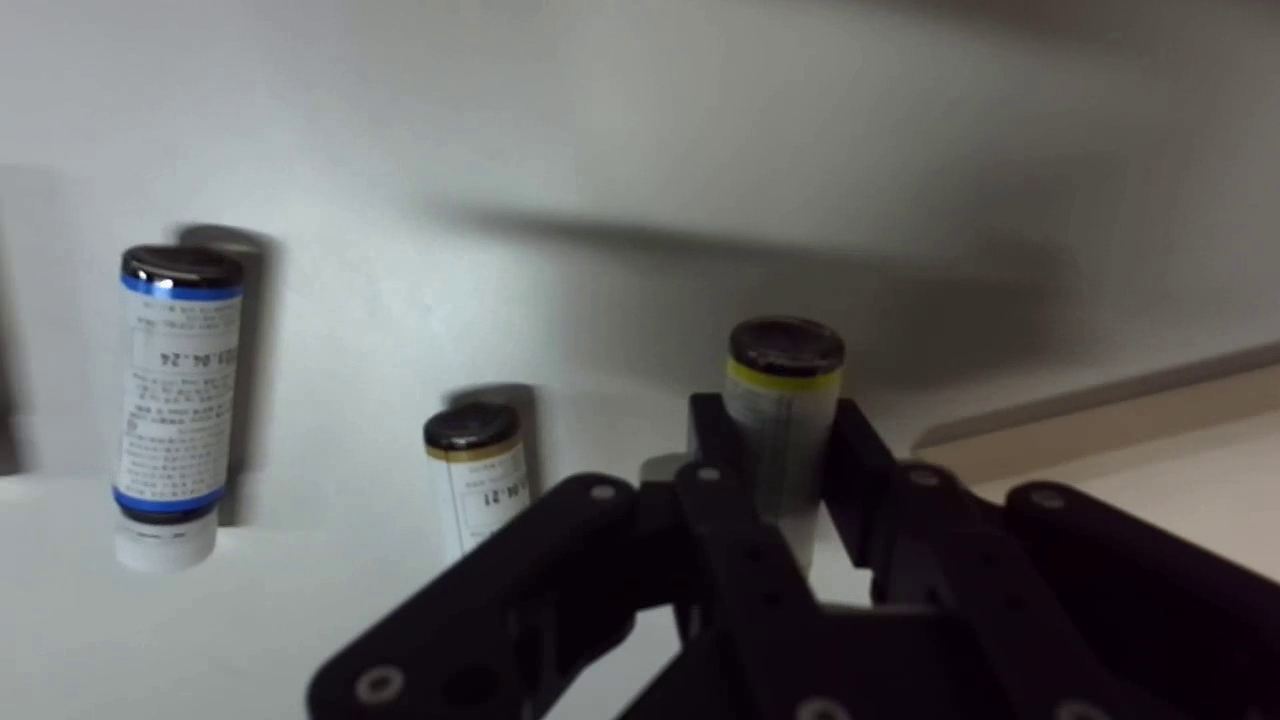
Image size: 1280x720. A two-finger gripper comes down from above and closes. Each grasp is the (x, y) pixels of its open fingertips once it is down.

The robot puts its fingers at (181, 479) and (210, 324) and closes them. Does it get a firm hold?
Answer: No

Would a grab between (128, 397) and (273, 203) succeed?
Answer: No

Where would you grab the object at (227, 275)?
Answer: [[104, 388], [284, 420]]

